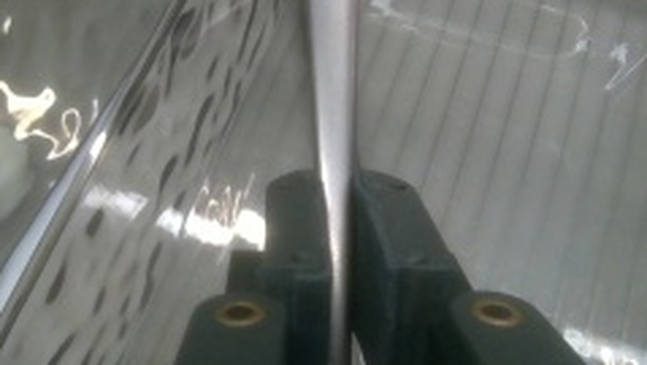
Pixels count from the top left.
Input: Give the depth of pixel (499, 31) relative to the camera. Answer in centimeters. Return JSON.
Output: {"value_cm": 22.4}
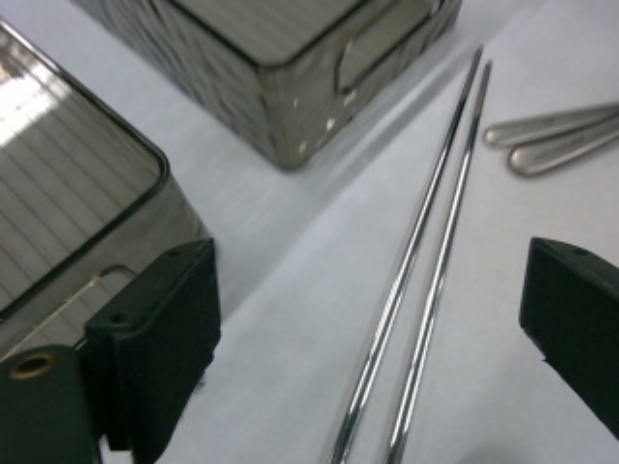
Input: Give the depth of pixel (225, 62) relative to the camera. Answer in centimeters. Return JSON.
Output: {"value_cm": 16.7}
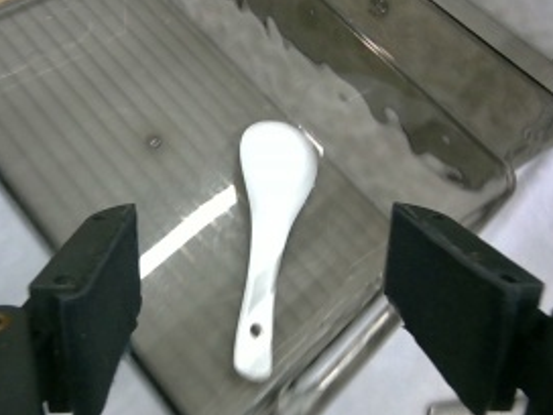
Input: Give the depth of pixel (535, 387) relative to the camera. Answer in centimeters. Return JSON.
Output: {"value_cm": 7.0}
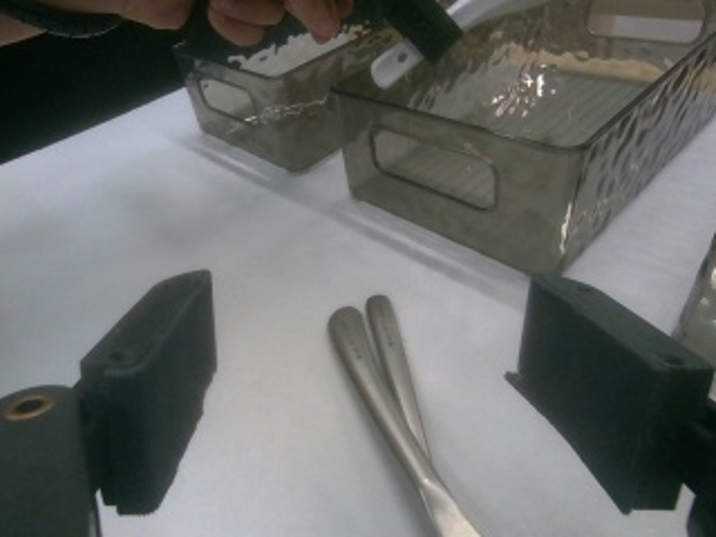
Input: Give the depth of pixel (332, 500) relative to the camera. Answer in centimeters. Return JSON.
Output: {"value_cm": 18.4}
